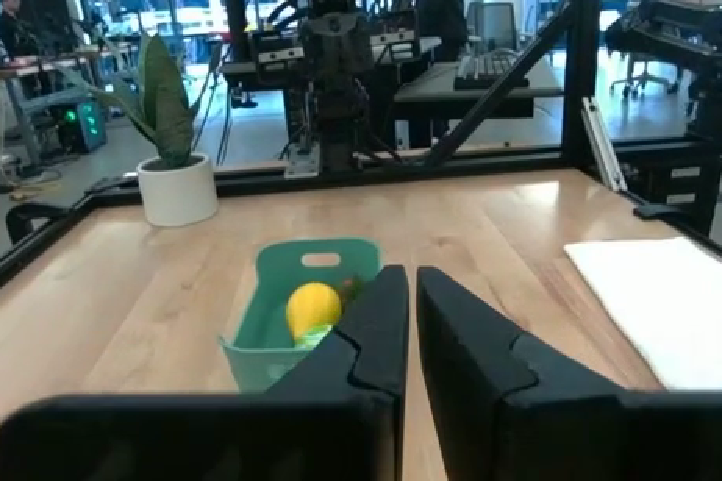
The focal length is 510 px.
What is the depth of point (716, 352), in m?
0.337
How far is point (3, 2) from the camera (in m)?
3.689
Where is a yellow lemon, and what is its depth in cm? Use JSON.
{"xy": [313, 302], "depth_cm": 38.0}
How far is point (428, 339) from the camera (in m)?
0.092
